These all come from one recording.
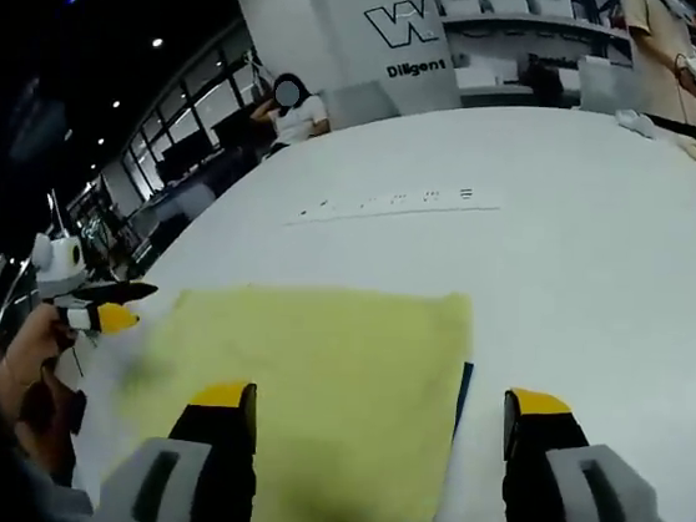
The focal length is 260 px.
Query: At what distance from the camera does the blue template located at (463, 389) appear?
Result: 12.6 centimeters
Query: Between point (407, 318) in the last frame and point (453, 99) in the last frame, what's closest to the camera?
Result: point (407, 318) in the last frame
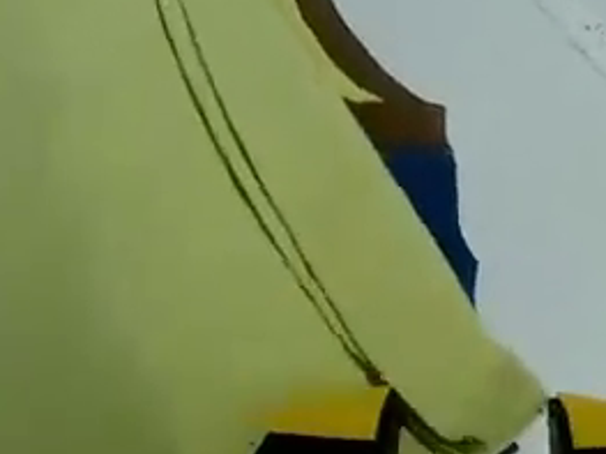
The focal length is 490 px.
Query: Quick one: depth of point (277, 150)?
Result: 15.5 centimeters
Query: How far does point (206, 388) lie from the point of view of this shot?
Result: 12.0 centimeters
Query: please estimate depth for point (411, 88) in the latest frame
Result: 18.7 centimeters
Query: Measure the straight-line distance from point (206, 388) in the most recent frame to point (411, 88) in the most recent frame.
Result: 13.7 centimeters
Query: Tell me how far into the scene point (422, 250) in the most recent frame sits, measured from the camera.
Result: 14.0 centimeters
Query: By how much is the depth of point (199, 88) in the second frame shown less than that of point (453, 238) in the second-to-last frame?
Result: 6.9 centimeters
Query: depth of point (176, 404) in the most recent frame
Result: 11.6 centimeters
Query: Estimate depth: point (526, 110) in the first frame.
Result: 52.7 centimeters
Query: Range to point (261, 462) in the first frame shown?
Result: 12.7 centimeters
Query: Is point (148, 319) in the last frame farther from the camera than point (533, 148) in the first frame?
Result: no
